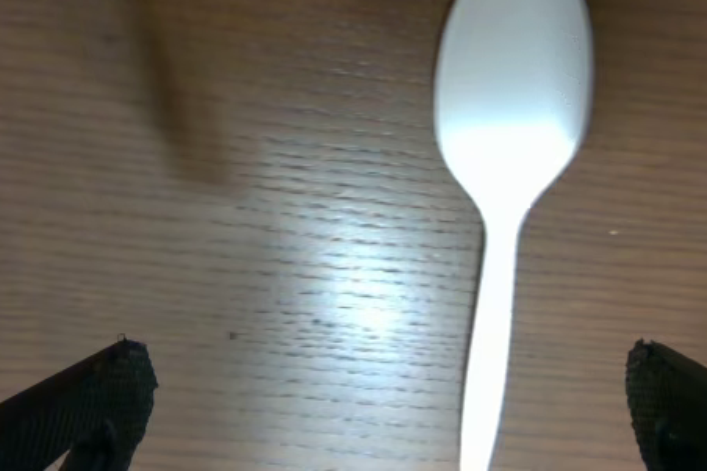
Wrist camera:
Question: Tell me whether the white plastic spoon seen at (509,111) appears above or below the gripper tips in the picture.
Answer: Above.

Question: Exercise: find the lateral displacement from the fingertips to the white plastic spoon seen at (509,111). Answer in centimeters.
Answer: 3.1 cm right.

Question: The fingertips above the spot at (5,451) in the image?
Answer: Yes.

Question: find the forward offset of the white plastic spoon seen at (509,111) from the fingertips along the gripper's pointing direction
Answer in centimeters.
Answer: Approximately 4.9 cm.

